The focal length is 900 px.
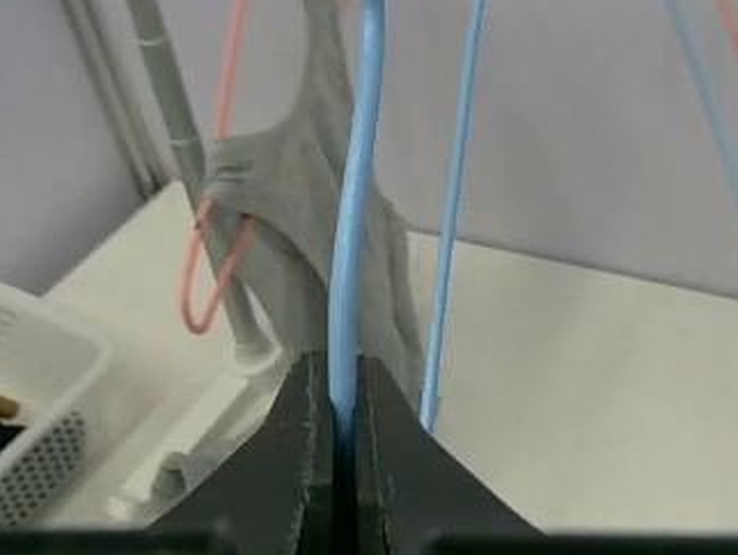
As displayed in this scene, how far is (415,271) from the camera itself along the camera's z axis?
2.930ft

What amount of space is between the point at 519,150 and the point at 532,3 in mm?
146

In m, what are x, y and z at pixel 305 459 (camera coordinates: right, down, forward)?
(-0.007, 0.020, 0.098)

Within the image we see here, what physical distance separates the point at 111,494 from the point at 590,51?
528 mm

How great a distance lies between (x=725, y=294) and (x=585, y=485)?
24.3cm

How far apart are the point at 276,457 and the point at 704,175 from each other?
699mm

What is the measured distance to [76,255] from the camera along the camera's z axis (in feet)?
3.500

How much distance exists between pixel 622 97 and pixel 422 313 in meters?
0.266

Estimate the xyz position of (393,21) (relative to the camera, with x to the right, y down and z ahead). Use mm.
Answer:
(21, -224, 784)

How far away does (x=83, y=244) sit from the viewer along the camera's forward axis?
1070 millimetres

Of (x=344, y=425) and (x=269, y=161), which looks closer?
(x=344, y=425)

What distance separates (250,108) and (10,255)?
0.312 m

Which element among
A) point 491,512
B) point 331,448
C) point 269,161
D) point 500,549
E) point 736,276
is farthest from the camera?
point 736,276

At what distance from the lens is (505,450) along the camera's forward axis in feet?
2.316

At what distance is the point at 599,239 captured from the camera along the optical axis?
0.831 meters

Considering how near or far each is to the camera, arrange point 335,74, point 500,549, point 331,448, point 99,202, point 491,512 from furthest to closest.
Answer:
point 99,202 > point 335,74 > point 331,448 > point 491,512 > point 500,549

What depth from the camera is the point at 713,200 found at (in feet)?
2.428

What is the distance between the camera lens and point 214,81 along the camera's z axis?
0.957 meters

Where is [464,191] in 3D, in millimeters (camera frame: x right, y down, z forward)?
(92, -84, 878)

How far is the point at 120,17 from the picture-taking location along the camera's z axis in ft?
3.164

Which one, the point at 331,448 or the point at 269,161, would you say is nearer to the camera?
the point at 331,448

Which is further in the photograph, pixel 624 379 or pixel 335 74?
pixel 624 379

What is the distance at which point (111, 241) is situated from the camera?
1018 mm
